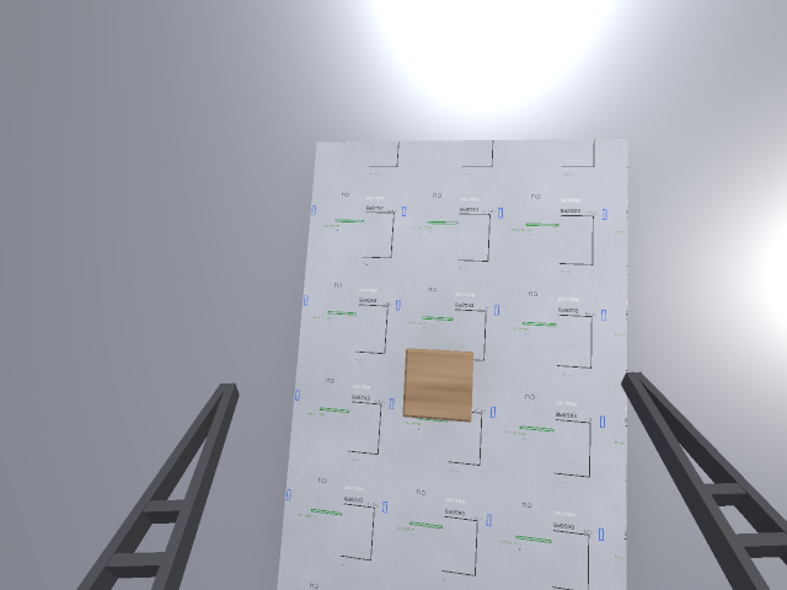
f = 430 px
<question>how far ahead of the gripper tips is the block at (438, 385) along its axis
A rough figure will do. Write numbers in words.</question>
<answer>Five centimetres</answer>
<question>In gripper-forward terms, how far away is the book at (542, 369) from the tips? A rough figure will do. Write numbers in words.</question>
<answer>Seven centimetres</answer>
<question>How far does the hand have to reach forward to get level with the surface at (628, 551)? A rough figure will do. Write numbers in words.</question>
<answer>One centimetre</answer>
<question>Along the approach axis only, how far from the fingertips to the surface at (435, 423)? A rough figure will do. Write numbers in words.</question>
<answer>Six centimetres</answer>
